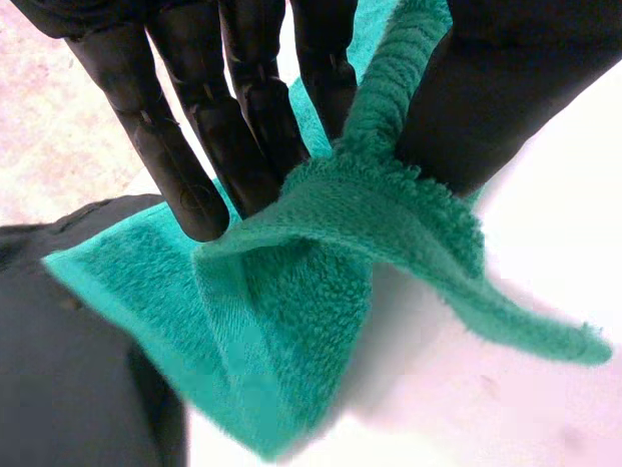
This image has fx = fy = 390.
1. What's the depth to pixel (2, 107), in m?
That's 0.474 meters.
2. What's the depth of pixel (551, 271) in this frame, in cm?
12.9 centimeters from the camera.
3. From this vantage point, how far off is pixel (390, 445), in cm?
The camera is 12.8 centimeters from pixel (390, 445).
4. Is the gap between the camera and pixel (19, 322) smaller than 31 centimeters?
yep
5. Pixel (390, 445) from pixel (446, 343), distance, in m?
About 0.038 meters, straight-line.
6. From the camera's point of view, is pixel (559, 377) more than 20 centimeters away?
nope
